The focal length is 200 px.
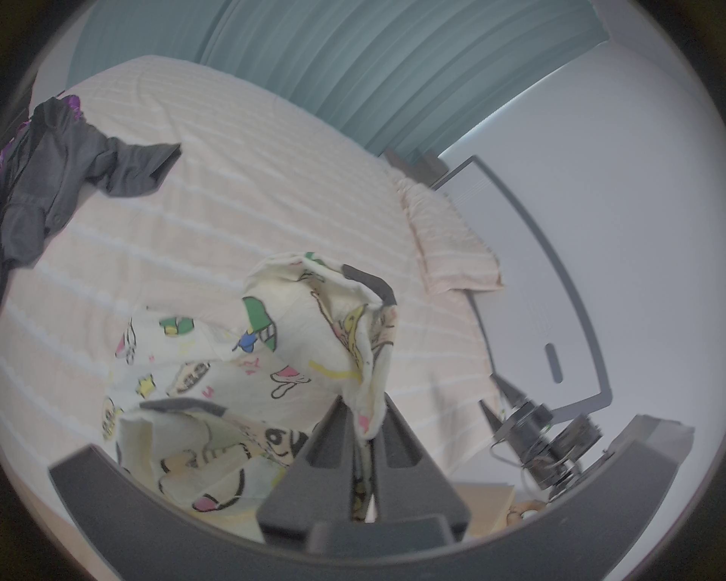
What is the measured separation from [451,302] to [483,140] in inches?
46.79

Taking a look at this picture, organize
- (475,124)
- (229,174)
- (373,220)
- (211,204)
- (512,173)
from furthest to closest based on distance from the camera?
(475,124), (512,173), (373,220), (229,174), (211,204)

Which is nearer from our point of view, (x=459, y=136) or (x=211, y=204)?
(x=211, y=204)

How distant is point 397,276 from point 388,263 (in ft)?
0.14

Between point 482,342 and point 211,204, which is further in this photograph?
point 482,342

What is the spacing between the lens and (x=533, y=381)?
558 millimetres

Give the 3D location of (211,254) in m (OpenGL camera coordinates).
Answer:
(-0.223, 0.053, -0.242)

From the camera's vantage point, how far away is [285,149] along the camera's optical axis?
47.9cm

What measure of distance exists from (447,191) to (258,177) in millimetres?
1165

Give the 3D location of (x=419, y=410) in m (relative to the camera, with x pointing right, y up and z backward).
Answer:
(0.123, -0.259, -0.374)

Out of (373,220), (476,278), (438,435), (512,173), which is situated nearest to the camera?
(438,435)

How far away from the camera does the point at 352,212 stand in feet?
1.78

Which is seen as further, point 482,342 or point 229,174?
point 482,342

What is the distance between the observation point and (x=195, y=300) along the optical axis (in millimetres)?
206

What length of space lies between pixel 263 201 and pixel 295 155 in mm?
268

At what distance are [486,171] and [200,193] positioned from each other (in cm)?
133.4

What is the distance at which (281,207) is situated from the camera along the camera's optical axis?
373 millimetres

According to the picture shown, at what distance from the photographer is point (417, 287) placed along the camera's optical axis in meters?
0.59

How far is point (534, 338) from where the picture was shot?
0.60 meters

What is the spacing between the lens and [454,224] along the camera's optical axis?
88.3 centimetres

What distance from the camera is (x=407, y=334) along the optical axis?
18.00 inches

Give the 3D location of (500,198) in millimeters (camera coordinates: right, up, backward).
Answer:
(728, 487, -847)

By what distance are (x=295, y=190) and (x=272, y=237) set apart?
0.17 meters
